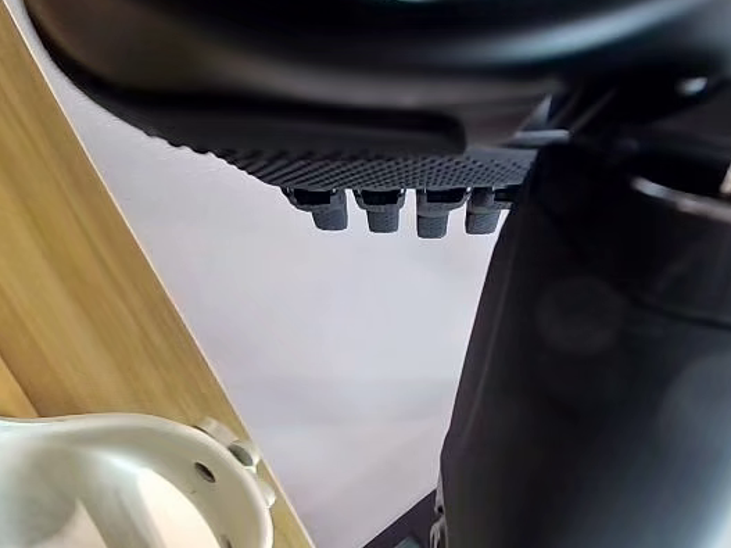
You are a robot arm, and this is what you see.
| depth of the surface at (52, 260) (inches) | 6 |
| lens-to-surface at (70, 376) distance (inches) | 4 |
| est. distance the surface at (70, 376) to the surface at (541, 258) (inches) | 4 |
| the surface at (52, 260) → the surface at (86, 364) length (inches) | 2 |
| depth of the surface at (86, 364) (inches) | 4 |
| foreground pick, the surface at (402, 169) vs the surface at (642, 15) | surface at (642, 15) |
